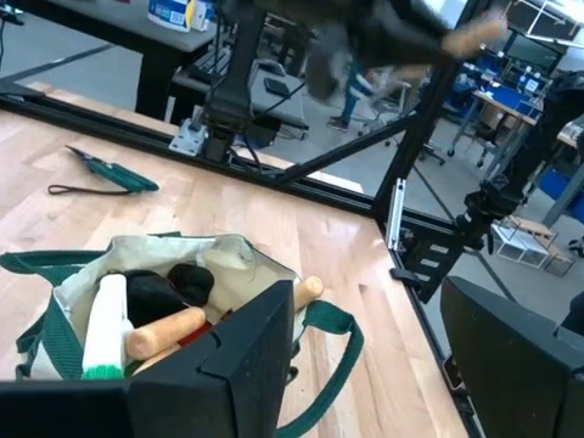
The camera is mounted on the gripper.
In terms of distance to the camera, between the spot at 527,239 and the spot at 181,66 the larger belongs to the spot at 527,239.
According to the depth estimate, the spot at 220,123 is 0.764 m from the camera.
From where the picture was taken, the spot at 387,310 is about 0.583 m away.
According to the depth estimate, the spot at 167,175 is 0.721 m from the camera.
